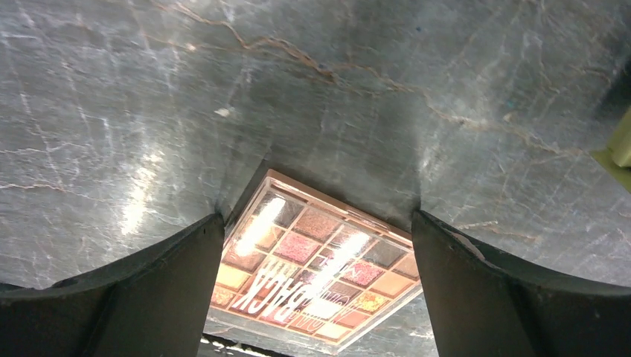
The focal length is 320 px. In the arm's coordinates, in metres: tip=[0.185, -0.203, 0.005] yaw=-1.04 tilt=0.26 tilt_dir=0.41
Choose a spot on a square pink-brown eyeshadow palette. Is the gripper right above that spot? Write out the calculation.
Square pink-brown eyeshadow palette: pixel (318, 274)
Where the gripper would land: (316, 219)
Gap right in the picture ≈ 0.001 m
Gap up in the picture ≈ -0.039 m
Picture right, in the arm's axes = (cos(yaw), sin(yaw)) = (cos(-1.04), sin(-1.04)) = (0.506, -0.862)
Picture up, in the arm's axes = (-sin(yaw), cos(yaw)) = (0.862, 0.506)
Move = gap right × picture right + gap up × picture up = 0.001 × (0.506, -0.862) + (-0.039) × (0.862, 0.506) = (-0.033, -0.021) m
New position = tip + move = (0.185, -0.203) + (-0.033, -0.021) = (0.152, -0.224) m
Length of the move = √((-0.033)² + (-0.021)²) = 0.039 m
Lined up (within 0.02 m)? 0.039 ≥ 0.02, so no
